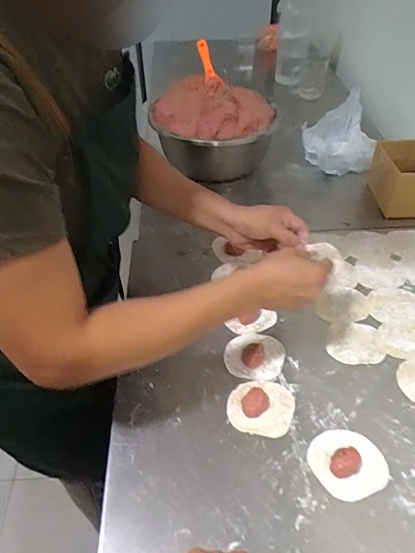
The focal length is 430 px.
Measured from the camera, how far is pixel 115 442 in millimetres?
539

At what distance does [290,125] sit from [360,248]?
563 mm

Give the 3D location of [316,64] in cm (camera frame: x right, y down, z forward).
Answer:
(29.7, -58.1, 118.3)

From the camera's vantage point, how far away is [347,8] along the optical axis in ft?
3.598

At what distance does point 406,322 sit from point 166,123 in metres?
0.609

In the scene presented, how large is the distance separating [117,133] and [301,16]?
0.878 metres

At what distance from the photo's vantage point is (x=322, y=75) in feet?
3.907

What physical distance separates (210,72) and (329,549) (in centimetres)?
83.7

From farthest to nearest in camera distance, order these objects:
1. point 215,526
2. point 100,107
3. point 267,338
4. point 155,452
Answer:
point 267,338
point 155,452
point 215,526
point 100,107

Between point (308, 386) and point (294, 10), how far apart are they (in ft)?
3.183

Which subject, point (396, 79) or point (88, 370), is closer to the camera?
point (88, 370)

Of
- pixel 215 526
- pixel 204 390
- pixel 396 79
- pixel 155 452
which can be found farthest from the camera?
pixel 396 79

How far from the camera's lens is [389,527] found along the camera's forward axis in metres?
0.471

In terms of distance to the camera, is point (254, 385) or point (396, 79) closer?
point (254, 385)

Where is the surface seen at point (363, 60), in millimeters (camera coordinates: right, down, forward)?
(362, -501, 1003)

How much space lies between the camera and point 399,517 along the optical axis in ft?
1.565

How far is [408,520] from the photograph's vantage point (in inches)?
18.70

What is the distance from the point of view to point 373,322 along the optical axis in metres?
0.671

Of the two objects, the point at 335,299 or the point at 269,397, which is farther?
the point at 335,299

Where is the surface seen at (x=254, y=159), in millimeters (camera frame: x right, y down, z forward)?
(97, -244, 902)

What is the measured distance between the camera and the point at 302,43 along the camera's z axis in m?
1.151

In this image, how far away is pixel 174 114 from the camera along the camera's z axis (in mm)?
907

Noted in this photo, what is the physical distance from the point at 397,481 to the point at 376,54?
0.896 meters
